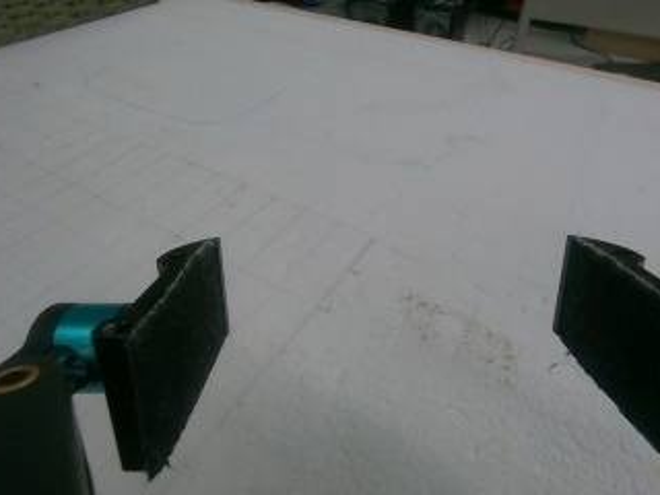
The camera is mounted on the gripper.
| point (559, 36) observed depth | 2383 mm |
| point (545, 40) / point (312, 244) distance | 2663 mm |
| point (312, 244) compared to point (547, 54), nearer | point (312, 244) |
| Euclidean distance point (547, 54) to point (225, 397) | 2543 mm |
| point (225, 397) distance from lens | 150 mm |
